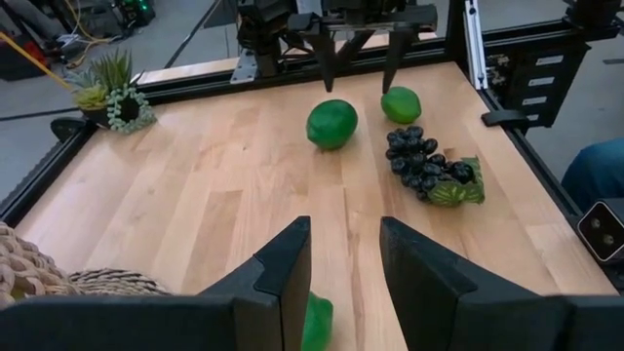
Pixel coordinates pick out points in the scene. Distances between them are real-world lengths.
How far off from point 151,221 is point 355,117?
322 millimetres

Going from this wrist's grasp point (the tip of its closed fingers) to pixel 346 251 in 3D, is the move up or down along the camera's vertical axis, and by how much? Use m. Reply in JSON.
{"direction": "down", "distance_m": 0.061}

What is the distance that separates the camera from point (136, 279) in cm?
35.9

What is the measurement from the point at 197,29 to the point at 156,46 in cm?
53.6

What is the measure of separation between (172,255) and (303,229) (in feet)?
1.137

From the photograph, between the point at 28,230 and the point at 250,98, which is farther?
the point at 250,98

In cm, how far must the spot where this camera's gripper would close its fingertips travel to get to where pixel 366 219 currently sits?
27.2

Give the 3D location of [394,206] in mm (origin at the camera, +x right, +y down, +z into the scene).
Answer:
(97, 34, 383)

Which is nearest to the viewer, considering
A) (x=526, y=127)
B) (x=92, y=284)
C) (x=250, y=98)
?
(x=92, y=284)

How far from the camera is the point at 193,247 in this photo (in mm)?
389

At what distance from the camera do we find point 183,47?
332.1 cm

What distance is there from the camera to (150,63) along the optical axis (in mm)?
3291

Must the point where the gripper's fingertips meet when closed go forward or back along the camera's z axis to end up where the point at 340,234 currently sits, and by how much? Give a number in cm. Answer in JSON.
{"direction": "forward", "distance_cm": 25.7}

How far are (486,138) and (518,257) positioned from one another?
0.629 ft

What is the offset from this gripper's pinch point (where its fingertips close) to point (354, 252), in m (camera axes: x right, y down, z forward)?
(0.034, 0.062, 0.238)

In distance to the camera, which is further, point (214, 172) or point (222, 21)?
point (222, 21)

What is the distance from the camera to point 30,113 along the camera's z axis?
298.3 cm

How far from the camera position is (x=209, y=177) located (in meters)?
0.478

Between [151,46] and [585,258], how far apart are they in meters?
4.348

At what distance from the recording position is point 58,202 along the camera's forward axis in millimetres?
494

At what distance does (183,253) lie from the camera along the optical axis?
38.3 cm

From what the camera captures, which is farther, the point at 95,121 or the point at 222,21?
the point at 222,21

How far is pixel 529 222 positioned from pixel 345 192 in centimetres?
20.8

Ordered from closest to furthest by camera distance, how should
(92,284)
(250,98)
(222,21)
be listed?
(92,284) < (250,98) < (222,21)

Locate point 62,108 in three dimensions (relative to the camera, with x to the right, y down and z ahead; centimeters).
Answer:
(-237.9, -66.0, 294.8)

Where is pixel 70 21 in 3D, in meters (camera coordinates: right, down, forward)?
(-3.093, -1.987, 3.957)

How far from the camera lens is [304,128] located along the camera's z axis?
0.531m
